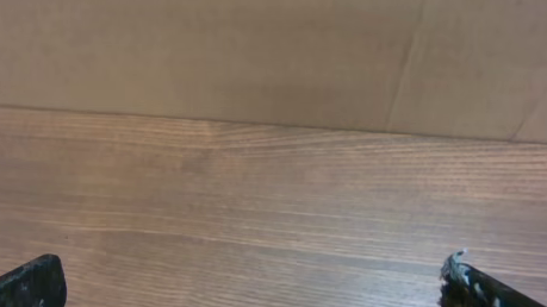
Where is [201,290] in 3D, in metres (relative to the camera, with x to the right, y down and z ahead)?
(-0.077, 0.148, 0.418)

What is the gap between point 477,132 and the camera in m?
0.473

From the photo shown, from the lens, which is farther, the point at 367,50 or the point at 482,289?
the point at 367,50

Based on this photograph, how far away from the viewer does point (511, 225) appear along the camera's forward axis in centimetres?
42.2

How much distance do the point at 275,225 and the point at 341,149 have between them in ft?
0.422

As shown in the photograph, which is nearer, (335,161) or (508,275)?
(508,275)

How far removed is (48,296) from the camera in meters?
0.087

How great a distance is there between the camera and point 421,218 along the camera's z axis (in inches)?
17.18

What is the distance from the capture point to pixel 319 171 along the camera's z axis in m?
0.479

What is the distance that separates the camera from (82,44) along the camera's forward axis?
1.472 feet

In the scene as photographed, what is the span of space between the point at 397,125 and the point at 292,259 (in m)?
0.210

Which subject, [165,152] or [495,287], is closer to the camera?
[495,287]

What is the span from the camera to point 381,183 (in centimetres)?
46.2

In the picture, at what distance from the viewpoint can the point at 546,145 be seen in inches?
18.36

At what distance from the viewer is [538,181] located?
44.5cm

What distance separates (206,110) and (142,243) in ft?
0.619

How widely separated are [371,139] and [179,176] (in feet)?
0.817

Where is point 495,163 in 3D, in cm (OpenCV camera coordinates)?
(26.0, 1.2, 46.2)

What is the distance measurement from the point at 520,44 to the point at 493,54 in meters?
0.022

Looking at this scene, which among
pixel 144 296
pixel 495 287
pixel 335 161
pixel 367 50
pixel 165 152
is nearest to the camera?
pixel 495 287

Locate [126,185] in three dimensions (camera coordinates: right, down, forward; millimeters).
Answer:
(-190, 41, 496)

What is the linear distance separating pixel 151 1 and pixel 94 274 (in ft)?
1.013

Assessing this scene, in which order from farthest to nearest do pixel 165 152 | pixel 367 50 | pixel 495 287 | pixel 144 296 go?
pixel 165 152
pixel 144 296
pixel 367 50
pixel 495 287
